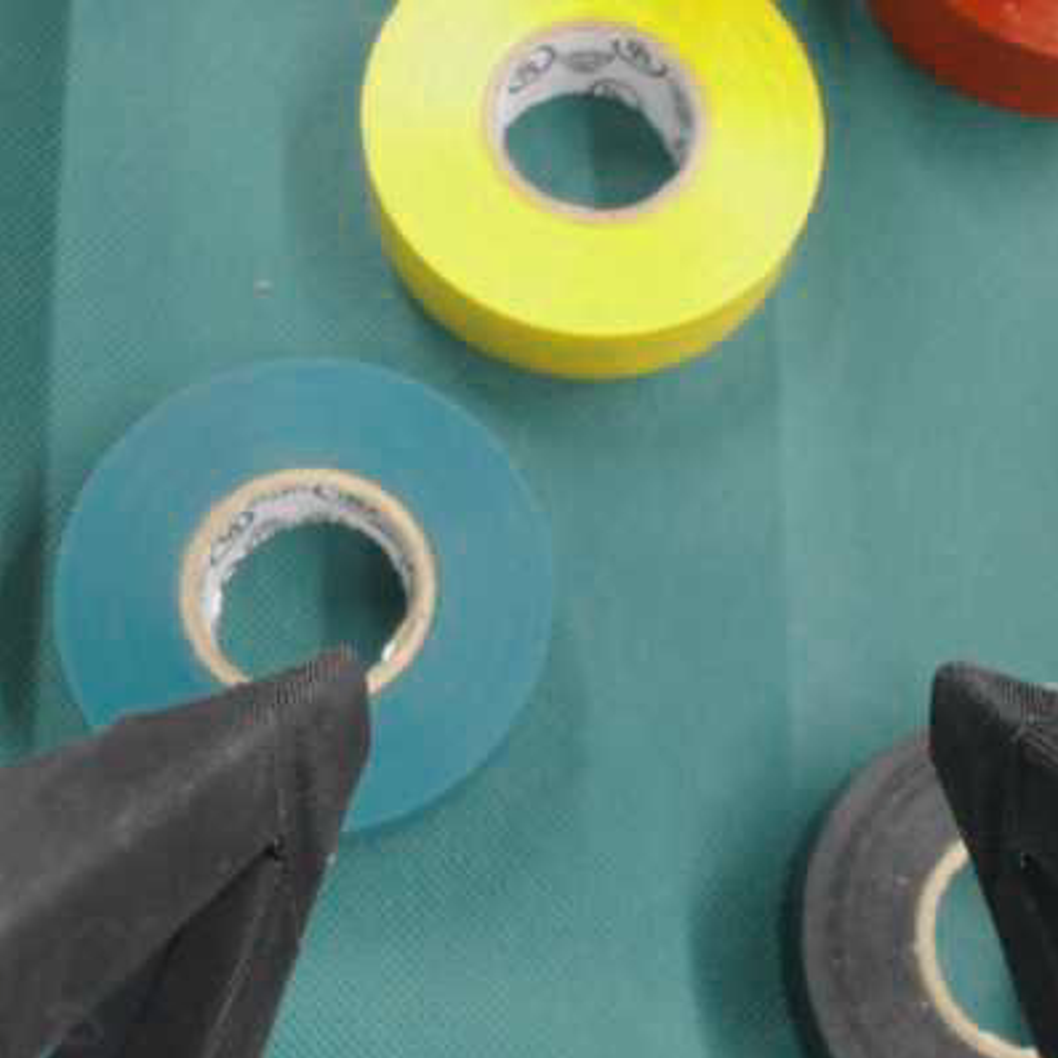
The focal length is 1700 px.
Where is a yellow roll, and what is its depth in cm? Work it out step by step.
Position in the image: (568, 291)
Endpoints: (371, 189), (816, 189)
Size in the image = 816 - 371 = 445 px
Physical size ~ 7.1 cm
Distance = focal length * physical size / size in the image = 1700 * 7.1 / 445 = 27.1 cm
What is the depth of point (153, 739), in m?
0.132
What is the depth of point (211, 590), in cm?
25.6
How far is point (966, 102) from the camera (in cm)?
30.1
